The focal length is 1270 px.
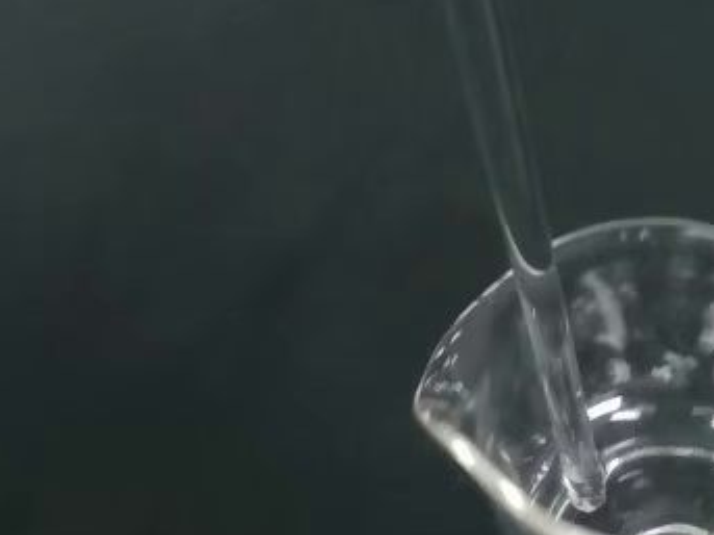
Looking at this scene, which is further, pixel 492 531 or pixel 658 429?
pixel 492 531

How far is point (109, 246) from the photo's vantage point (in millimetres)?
404

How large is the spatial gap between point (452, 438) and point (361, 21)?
242 millimetres

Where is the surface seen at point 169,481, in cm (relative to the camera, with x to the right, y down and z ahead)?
(-5.1, 5.8, 34.6)

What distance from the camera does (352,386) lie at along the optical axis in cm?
34.9

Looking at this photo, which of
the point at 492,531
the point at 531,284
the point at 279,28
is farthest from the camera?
the point at 279,28

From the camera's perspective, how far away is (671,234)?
0.777 feet

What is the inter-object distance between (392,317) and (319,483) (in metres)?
0.05

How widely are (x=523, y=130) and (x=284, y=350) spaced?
98 mm

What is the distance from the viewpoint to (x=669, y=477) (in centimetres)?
29.1

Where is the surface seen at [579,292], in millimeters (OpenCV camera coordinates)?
(43, 5, 250)

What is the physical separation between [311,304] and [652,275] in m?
0.14

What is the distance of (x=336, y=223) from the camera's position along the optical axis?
1.264 feet

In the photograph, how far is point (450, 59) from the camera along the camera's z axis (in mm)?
414

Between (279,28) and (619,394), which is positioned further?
(279,28)

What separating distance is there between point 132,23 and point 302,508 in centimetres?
21.7

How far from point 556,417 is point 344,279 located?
11.5 cm

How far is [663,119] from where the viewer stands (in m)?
0.38

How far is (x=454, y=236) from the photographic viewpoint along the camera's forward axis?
37.1cm

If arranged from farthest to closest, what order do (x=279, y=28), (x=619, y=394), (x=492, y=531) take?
(x=279, y=28) → (x=492, y=531) → (x=619, y=394)

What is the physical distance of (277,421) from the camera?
13.74 inches

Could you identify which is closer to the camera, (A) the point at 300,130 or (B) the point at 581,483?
(B) the point at 581,483

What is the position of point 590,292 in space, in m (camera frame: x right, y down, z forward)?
(0.045, 0.005, 0.251)
